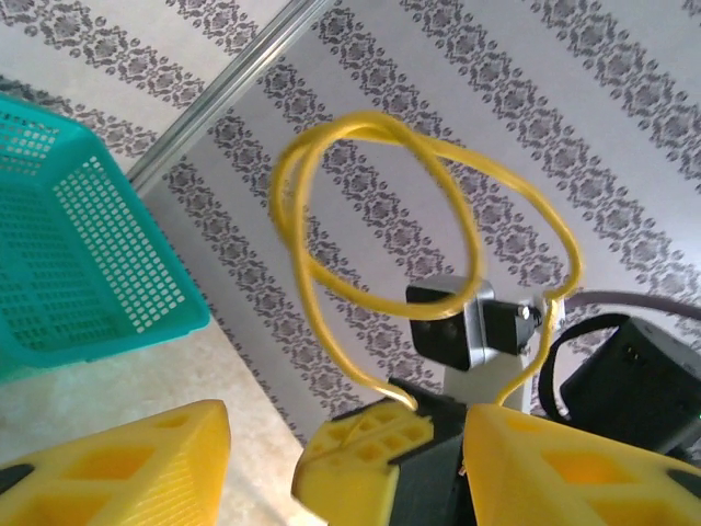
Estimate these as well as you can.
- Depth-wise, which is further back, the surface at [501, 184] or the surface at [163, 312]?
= surface at [501, 184]
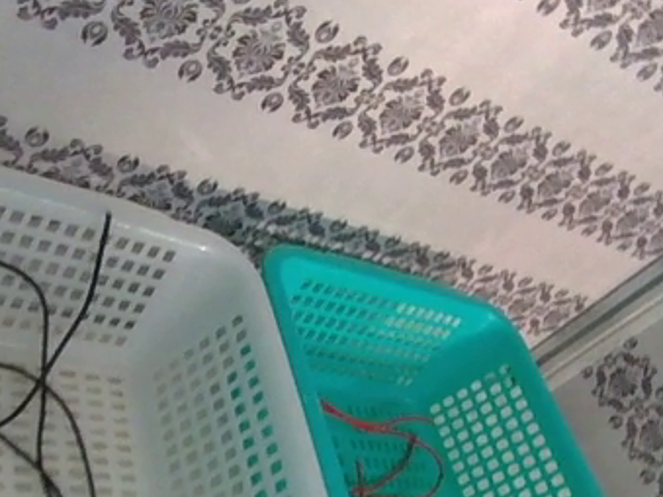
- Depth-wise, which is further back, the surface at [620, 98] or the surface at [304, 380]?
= surface at [620, 98]
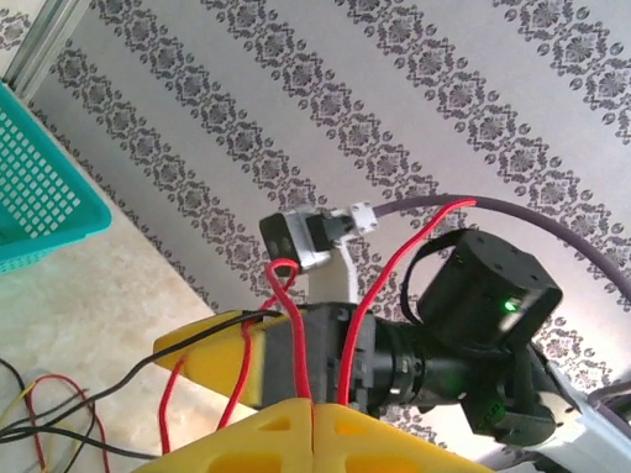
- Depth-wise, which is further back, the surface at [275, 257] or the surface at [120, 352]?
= surface at [120, 352]
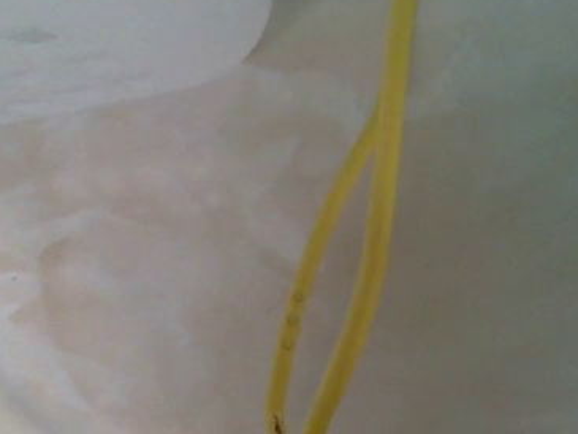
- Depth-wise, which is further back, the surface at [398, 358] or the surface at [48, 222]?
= surface at [48, 222]
